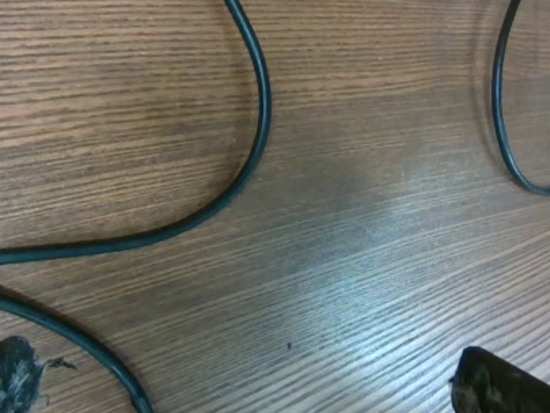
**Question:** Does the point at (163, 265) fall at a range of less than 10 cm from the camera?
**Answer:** No

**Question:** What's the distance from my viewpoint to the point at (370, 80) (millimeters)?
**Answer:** 243 mm

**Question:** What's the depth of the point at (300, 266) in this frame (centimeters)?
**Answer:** 22.4 cm

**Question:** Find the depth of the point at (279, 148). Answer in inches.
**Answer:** 8.4 in

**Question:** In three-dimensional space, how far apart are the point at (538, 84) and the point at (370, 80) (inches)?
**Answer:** 6.7 in

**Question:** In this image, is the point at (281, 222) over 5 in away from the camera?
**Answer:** Yes

